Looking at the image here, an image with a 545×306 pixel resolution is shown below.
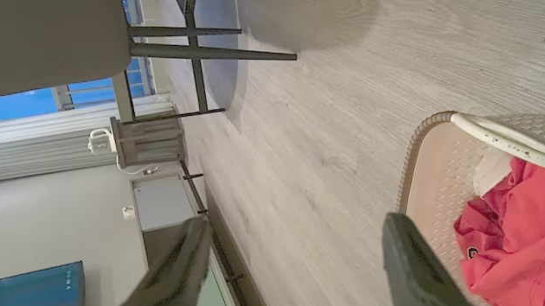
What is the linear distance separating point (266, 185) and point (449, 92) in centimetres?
103.5

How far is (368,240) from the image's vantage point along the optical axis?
0.914 metres

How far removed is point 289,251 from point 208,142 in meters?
1.206

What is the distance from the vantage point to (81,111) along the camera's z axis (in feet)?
12.062

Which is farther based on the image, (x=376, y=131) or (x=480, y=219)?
(x=376, y=131)

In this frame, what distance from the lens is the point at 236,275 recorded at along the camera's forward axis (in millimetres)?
2504

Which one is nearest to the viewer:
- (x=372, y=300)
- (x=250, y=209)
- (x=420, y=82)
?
(x=420, y=82)

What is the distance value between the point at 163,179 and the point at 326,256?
1.918m

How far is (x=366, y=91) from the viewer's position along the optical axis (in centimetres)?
81.1

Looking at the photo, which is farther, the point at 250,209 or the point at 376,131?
the point at 250,209

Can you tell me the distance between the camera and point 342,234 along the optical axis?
103.4cm

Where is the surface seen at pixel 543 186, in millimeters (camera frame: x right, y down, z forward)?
(264, 32, 400)

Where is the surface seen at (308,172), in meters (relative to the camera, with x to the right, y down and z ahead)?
(0.100, 0.053, 1.168)

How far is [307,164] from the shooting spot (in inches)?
46.09

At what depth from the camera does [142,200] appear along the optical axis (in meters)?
2.635

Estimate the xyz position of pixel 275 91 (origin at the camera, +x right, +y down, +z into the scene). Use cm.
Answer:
(1.0, -19.0, 129.9)

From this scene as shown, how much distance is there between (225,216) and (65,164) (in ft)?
6.326

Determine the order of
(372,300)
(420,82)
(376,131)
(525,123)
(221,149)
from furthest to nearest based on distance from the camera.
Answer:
(221,149) → (372,300) → (376,131) → (420,82) → (525,123)

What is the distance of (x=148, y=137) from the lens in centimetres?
333.3

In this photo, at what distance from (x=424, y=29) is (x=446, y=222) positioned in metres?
0.289

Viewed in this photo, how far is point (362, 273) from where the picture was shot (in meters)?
0.970

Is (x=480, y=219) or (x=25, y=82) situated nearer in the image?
(x=480, y=219)

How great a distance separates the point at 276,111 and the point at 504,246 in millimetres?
936
